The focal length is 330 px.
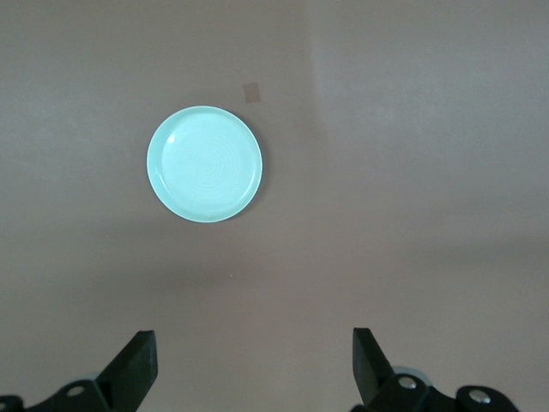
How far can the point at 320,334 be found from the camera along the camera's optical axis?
591 mm

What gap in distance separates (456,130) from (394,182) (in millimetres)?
127

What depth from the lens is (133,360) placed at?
4.97 inches

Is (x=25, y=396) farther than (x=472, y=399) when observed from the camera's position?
Yes

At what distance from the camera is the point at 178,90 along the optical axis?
0.525 m

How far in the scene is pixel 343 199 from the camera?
1.804ft

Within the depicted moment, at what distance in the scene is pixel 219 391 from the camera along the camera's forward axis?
613 millimetres

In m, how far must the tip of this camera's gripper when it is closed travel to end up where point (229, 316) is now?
0.447

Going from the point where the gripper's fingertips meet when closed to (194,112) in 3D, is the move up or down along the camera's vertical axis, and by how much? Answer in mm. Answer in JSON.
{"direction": "up", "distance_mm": 217}

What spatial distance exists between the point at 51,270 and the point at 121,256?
0.421 feet

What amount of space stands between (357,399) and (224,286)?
32.7cm

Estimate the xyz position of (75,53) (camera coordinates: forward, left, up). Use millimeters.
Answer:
(517, 316, 245)

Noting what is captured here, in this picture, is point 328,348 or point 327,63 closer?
point 327,63

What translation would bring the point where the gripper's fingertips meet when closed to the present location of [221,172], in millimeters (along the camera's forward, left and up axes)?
(380, 80, 122)

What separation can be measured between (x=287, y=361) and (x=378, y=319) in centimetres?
18.0

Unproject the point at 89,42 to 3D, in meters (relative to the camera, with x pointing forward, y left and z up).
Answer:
(0.514, 0.292, 0.261)

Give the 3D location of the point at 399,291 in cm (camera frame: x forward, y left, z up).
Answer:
(57.5, -21.2, -14.2)

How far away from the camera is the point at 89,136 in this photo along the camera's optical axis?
1.764 feet

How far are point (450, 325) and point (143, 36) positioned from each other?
2.309 feet

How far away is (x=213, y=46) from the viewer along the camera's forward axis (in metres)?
0.513

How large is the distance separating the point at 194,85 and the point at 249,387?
538 mm

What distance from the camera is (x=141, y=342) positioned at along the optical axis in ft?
0.446

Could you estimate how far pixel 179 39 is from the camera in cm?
51.2

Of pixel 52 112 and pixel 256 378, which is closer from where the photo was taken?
pixel 52 112

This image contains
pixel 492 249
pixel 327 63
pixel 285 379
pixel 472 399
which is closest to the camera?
pixel 472 399

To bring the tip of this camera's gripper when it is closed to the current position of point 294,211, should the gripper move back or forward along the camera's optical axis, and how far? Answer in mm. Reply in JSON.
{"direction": "forward", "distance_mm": 390}

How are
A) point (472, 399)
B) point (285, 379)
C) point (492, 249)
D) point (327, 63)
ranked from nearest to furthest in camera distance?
point (472, 399) < point (327, 63) < point (492, 249) < point (285, 379)
